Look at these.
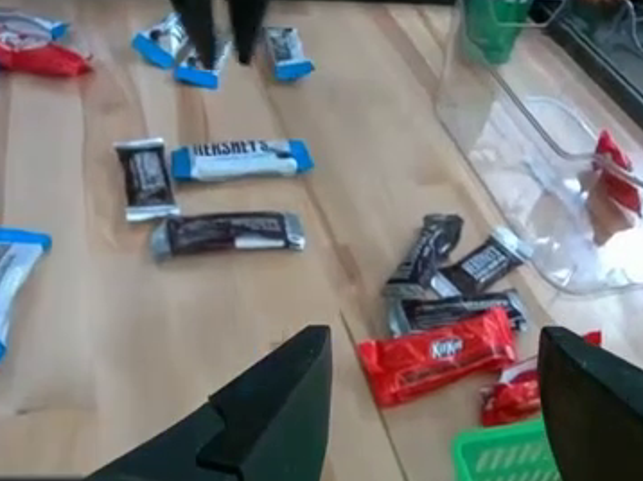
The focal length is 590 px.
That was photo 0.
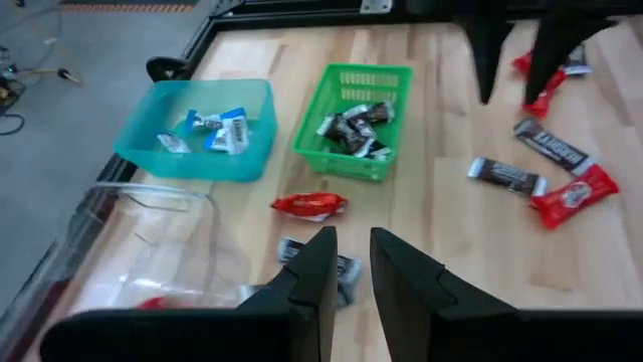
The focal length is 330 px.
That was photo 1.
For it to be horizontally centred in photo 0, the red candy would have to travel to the left.
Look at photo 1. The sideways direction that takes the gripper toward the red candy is right.
